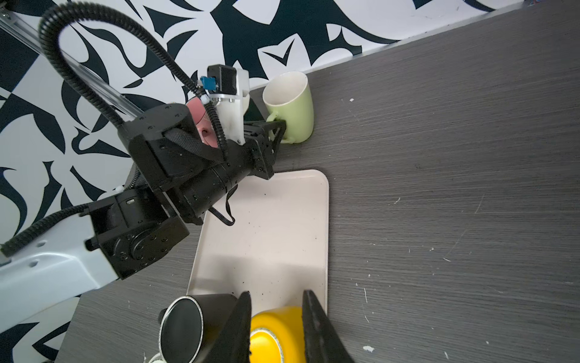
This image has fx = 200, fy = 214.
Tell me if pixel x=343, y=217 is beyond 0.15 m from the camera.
Yes.
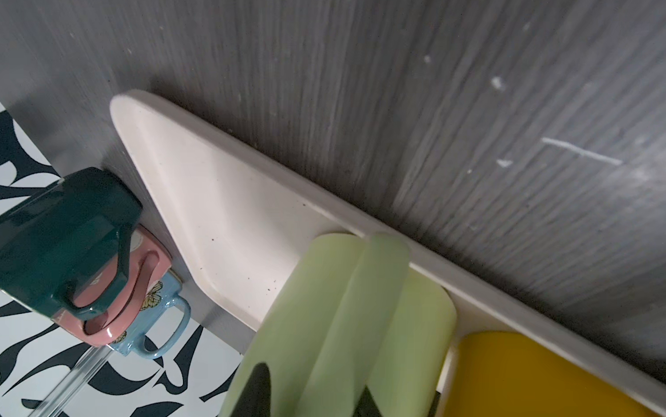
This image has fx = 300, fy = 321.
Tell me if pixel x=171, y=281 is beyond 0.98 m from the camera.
No.
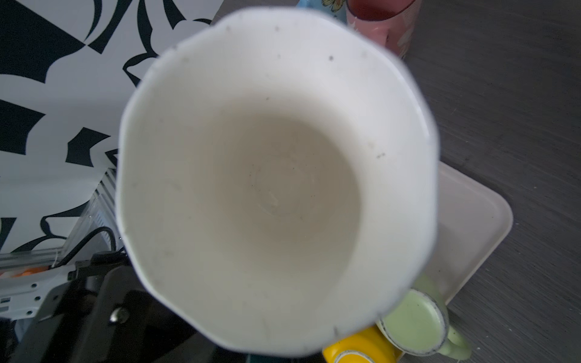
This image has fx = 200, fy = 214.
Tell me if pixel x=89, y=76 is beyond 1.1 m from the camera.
No.
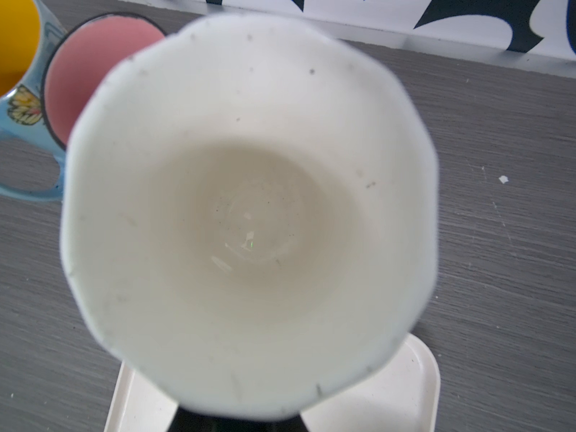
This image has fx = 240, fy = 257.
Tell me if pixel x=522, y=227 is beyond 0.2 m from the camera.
Yes.
